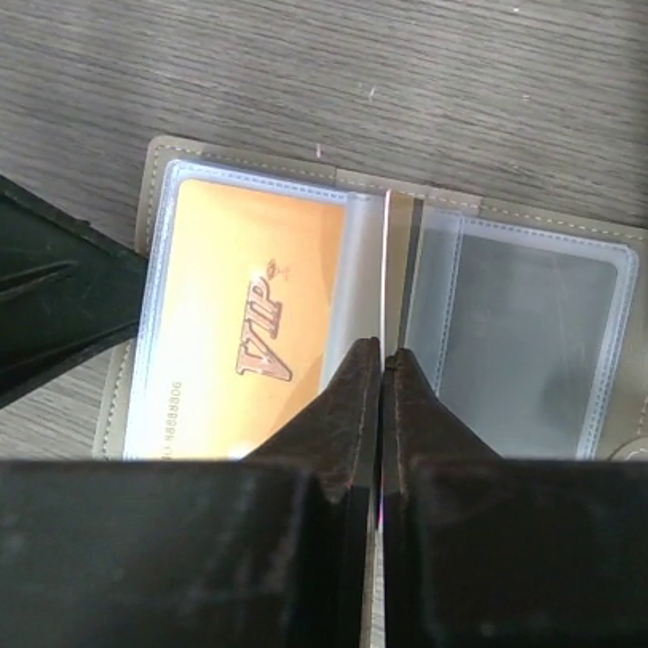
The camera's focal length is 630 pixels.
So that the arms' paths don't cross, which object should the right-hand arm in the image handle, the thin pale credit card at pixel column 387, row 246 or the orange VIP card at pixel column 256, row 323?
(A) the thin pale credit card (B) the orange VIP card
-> A
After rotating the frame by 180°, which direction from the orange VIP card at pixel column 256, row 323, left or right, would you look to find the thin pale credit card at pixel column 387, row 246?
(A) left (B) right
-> A
